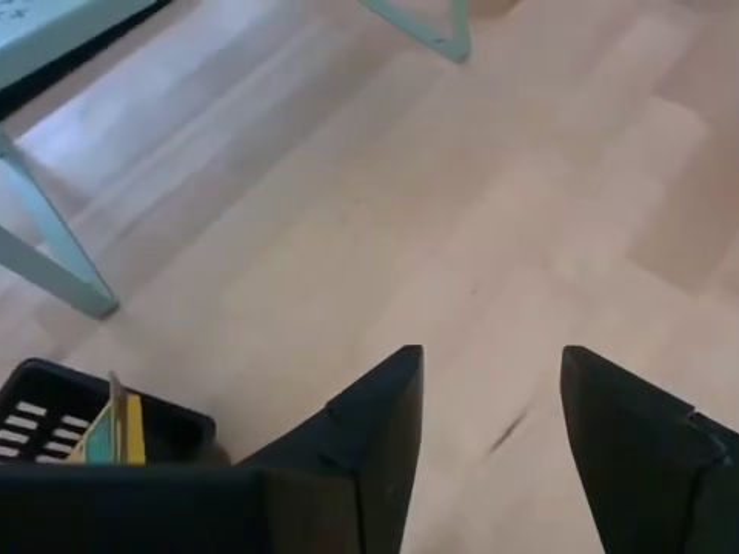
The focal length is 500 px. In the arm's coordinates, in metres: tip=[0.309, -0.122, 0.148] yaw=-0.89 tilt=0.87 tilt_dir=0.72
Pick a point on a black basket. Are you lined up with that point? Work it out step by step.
Black basket: at (51, 399)
Where the gripper would land if it went straight down: (482, 477)
Offset right in the picture: about -0.213 m
Offset up in the picture: about 0.035 m
Picture right, in the arm's axes = (cos(yaw), sin(yaw)) = (cos(-0.89), sin(-0.89)) = (0.629, -0.777)
Picture up, in the arm's axes = (-sin(yaw), cos(yaw)) = (0.777, 0.629)
Move = offset right * picture right + offset up * picture up = -0.213 * (0.629, -0.777) + 0.035 * (0.777, 0.629) = (-0.107, 0.188) m
New position = tip + move = (0.309, -0.122) + (-0.107, 0.188) = (0.202, 0.066) m
Distance to move = sqrt((-0.107)^2 + 0.188^2) = 0.216 m
Lined up (within 0.02 m)? 0.216 >= 0.02, so no
